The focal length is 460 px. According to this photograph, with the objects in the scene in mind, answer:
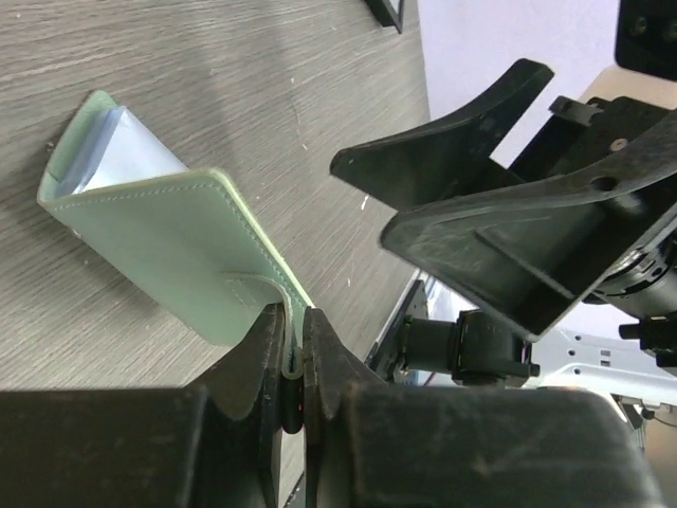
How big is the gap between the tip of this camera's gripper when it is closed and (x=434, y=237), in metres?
0.061

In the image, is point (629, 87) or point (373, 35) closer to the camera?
point (629, 87)

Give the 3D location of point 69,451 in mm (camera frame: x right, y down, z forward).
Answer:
(-18, 14, 30)

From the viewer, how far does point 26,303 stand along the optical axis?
17.4 centimetres

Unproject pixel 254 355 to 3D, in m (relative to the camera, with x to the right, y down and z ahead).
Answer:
(-0.018, 0.022, 0.096)

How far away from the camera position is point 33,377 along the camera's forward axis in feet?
0.579

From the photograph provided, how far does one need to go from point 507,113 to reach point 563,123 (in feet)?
0.087

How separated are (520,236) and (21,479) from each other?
0.583ft

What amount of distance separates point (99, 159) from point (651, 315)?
11.78 inches

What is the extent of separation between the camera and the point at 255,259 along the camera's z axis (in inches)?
5.55

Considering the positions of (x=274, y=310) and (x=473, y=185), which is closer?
(x=274, y=310)

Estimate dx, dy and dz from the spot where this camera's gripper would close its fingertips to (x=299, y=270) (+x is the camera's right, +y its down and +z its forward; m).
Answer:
(-0.015, -0.006, 0.217)

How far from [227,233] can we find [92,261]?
0.104m

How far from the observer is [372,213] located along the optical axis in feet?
1.646

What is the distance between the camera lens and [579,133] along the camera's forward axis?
0.739 ft

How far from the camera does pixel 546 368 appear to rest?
1.590 ft

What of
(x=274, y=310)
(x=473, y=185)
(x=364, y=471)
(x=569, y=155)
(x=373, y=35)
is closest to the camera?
(x=364, y=471)

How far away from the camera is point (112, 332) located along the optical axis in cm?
21.0

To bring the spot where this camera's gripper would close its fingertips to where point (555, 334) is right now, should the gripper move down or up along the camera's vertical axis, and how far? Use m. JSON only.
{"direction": "down", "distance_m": 0.065}

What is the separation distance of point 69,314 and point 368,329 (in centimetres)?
34.6

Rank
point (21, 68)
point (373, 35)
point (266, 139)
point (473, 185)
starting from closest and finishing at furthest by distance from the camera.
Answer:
point (21, 68) → point (473, 185) → point (266, 139) → point (373, 35)

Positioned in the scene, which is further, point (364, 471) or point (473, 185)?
point (473, 185)

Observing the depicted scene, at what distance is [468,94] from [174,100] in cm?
54.2

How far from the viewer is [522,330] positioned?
0.193 m

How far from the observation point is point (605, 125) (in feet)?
0.689

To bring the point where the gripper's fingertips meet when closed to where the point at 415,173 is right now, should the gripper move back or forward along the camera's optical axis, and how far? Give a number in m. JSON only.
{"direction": "forward", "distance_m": 0.095}

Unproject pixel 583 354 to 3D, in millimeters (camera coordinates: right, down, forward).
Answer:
(245, 101, 480)
